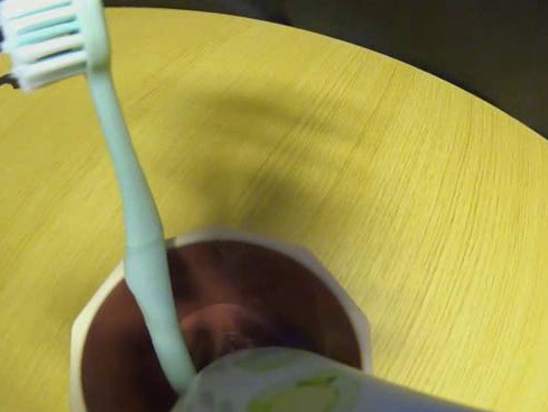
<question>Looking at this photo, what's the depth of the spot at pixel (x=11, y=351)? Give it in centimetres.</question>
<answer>roughly 15.9 centimetres</answer>
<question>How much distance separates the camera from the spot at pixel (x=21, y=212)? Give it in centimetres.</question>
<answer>roughly 21.2 centimetres</answer>
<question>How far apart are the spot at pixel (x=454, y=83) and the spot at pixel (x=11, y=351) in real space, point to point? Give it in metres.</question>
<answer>roughly 0.438 metres</answer>
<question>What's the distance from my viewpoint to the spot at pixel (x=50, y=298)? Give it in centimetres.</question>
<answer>roughly 18.0 centimetres</answer>
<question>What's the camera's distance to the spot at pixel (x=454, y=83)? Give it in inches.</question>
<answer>roughly 12.1 inches</answer>
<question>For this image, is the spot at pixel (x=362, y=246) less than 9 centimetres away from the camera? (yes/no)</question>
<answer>no</answer>
